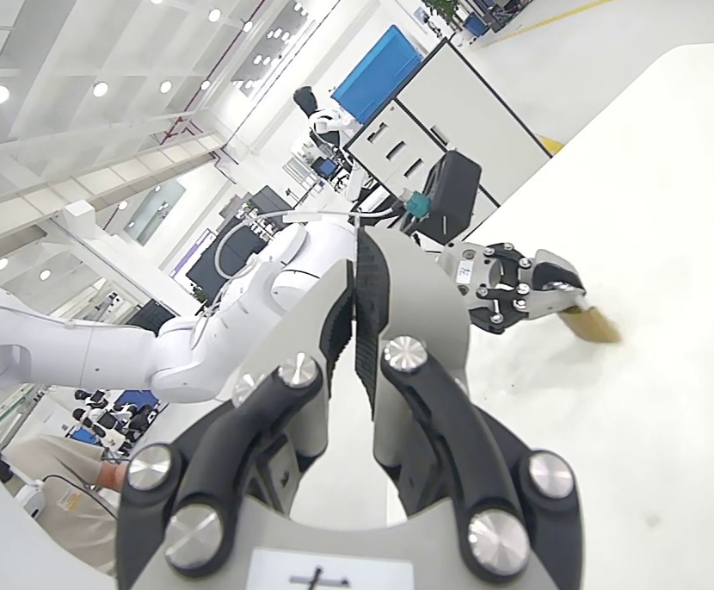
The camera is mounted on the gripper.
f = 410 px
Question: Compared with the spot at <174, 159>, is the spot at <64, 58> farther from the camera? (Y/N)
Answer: N

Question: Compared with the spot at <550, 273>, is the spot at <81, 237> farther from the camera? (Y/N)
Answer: Y

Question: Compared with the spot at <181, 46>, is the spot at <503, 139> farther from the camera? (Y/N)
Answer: N

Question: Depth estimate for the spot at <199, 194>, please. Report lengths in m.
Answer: 5.96 m

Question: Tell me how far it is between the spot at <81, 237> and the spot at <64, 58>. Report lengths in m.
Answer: 2.05 m

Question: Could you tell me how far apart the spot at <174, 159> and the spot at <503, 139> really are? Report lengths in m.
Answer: 5.51 m

